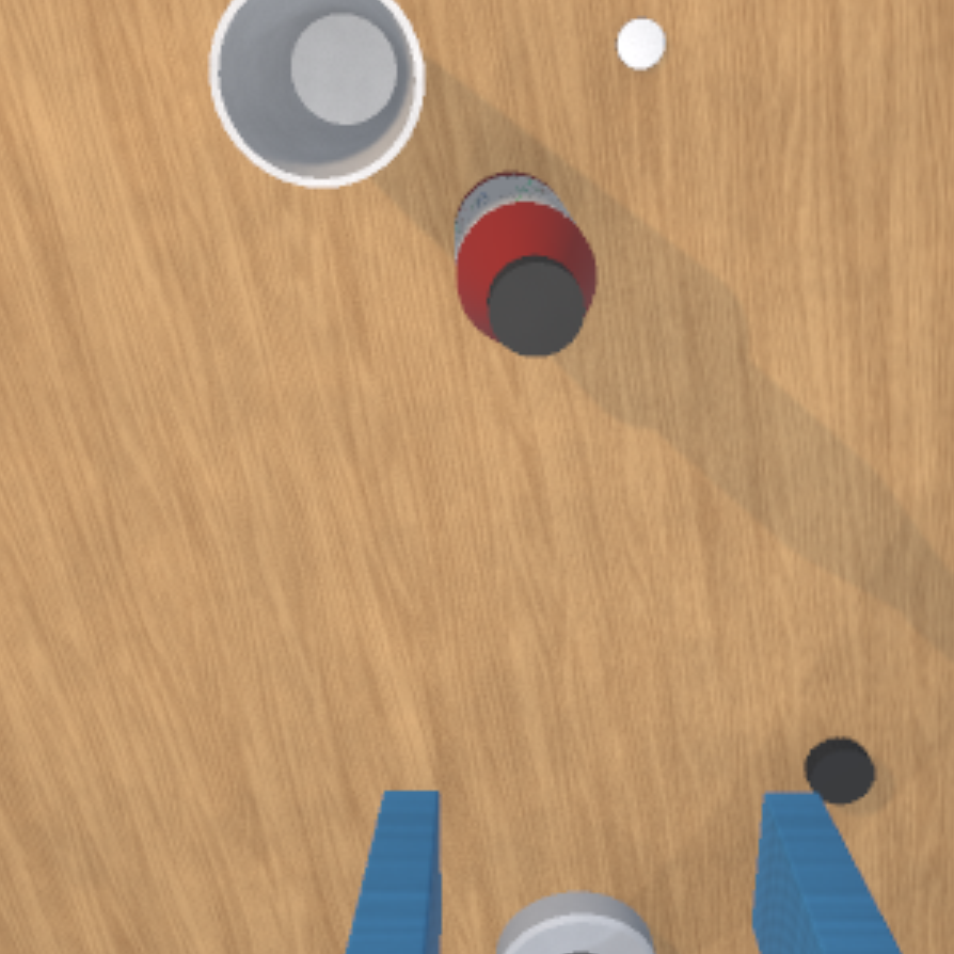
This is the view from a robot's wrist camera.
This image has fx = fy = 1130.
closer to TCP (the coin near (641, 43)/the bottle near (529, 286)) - the bottle
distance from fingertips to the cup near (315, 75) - 41.7 centimetres
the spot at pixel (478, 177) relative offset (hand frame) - 1.9 centimetres to the left, 2.8 centimetres up, 41.0 centimetres forward
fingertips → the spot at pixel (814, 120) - 43.7 centimetres
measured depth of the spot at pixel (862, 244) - 50.5 centimetres
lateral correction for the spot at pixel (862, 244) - 15.3 centimetres to the right
